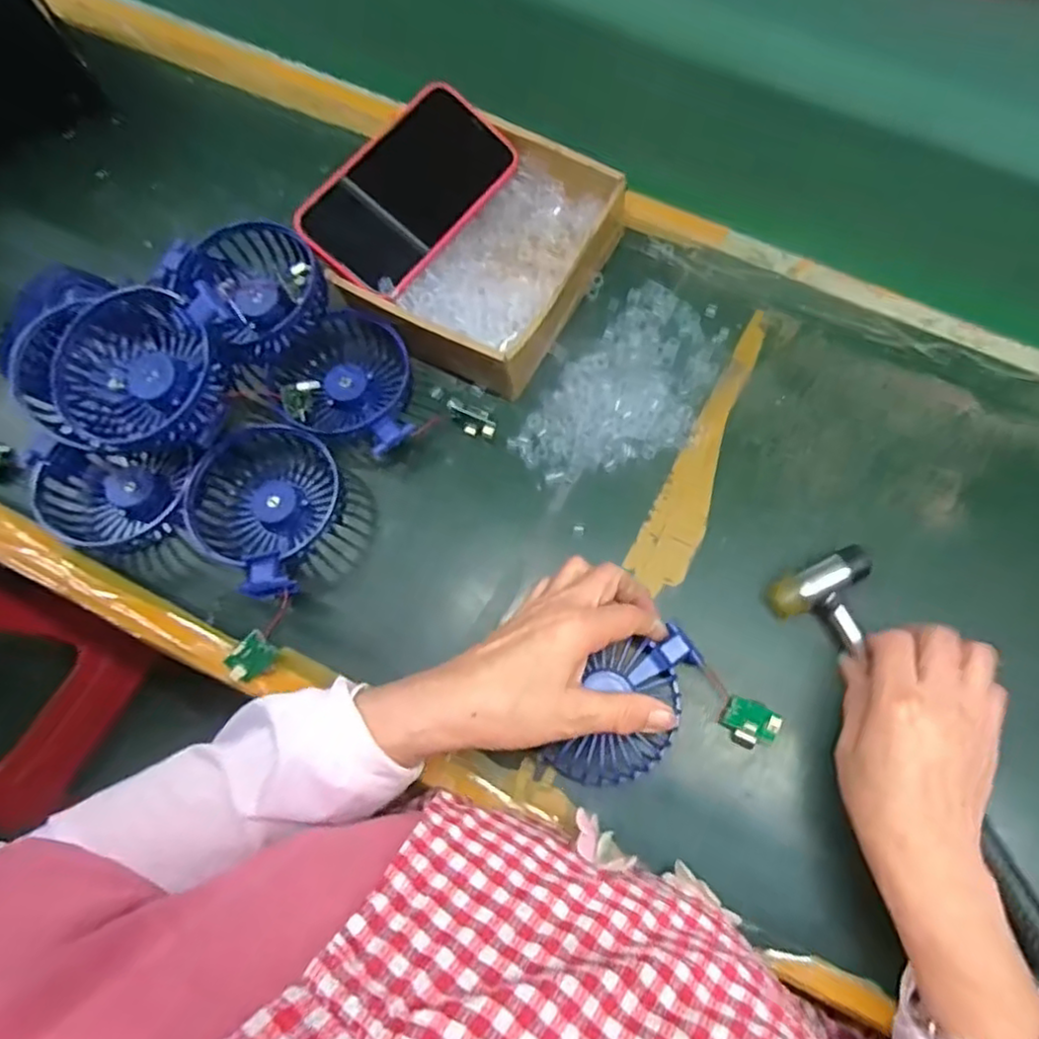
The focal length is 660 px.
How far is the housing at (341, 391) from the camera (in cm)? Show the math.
Edges: (344, 308), (343, 441)
Real span ≈ 9.1 cm
Apparent span = √((344 - 343)² + (441 - 308)²) = 133 px
Depth = focal length × real span / apparent span = 660 × 9.1 / 133 = 45.2 cm
